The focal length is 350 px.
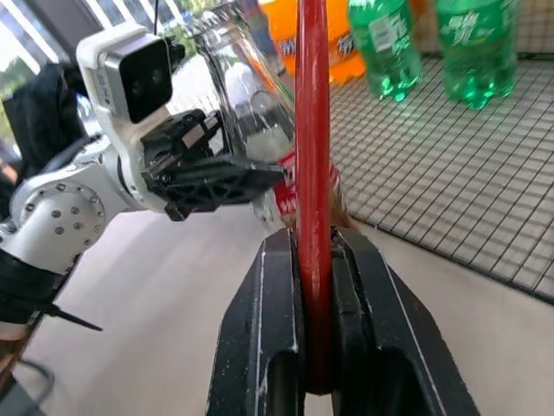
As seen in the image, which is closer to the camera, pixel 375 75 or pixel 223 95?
pixel 223 95

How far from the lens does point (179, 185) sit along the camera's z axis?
0.631 ft

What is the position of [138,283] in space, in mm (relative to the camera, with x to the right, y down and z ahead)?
(-141, 77, 345)

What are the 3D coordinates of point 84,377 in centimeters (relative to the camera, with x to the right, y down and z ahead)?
(-16.4, 14.4, 28.7)

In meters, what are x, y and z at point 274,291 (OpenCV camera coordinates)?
(0.000, 0.016, 0.065)

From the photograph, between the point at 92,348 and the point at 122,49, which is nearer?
the point at 122,49

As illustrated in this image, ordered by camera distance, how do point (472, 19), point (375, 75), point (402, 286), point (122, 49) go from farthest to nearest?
point (375, 75) → point (472, 19) → point (122, 49) → point (402, 286)

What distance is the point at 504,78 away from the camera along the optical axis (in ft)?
0.974

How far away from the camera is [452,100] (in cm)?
34.4

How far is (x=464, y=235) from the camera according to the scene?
0.804 feet

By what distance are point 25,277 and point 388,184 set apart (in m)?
0.289

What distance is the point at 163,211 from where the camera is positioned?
240 millimetres

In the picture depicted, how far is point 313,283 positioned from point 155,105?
19.1 cm

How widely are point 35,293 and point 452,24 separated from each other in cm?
37.7

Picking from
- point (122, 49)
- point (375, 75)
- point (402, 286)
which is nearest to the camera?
point (402, 286)

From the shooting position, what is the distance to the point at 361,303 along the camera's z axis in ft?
0.209

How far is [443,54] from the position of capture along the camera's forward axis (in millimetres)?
308

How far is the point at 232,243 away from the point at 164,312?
0.086m

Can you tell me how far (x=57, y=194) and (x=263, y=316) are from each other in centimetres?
23.7

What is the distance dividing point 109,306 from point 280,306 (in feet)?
1.091

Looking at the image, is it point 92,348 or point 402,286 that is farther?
point 92,348

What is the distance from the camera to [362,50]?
0.349m

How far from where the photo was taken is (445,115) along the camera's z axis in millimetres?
334
